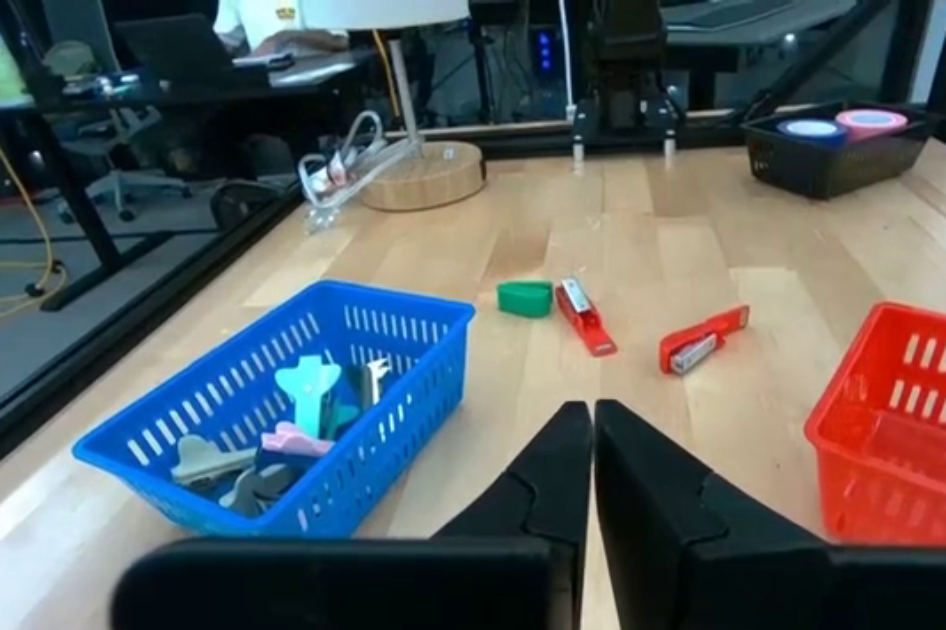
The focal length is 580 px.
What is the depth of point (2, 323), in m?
2.22
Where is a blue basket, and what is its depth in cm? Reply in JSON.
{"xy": [348, 322], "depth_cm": 35.1}
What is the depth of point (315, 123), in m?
2.32
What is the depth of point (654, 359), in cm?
35.3
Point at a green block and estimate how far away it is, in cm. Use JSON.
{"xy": [522, 295], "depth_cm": 40.1}
